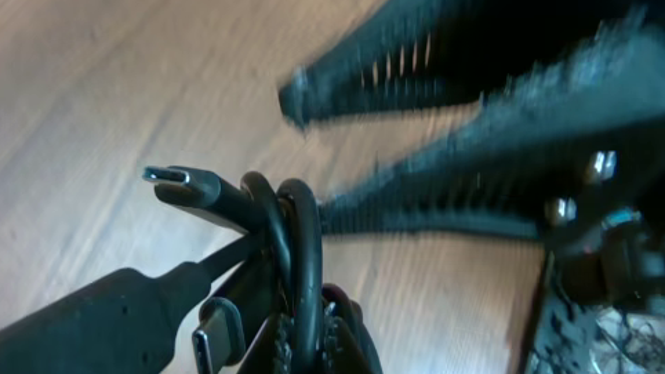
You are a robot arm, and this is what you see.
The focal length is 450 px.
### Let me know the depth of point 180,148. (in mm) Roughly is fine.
490 millimeters

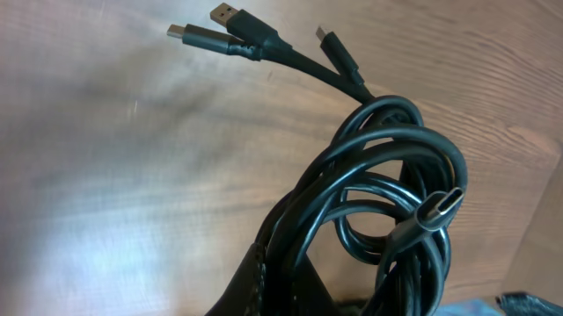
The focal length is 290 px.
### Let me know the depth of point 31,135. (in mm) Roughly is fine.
257 millimeters

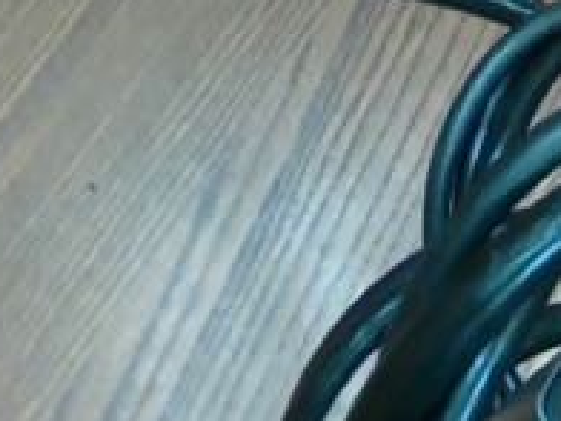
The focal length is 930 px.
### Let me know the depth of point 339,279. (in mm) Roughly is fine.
382 millimeters

